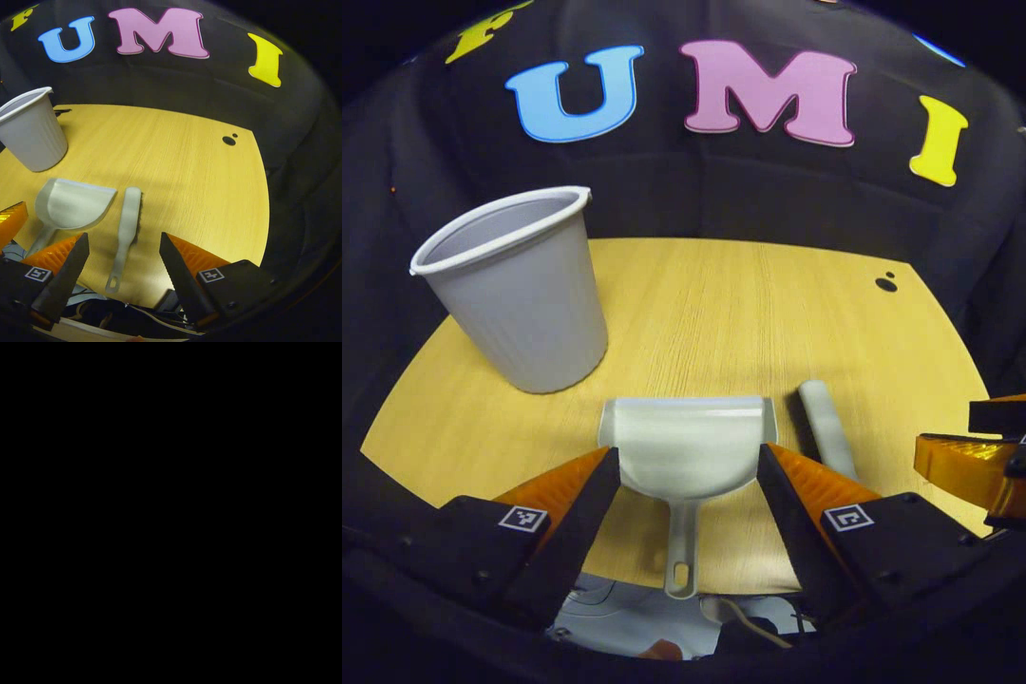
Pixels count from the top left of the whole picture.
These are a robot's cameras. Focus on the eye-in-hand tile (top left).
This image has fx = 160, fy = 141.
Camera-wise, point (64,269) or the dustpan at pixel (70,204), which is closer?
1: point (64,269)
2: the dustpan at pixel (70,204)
1

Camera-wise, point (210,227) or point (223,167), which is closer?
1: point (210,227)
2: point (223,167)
1

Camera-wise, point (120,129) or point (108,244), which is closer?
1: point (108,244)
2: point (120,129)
1

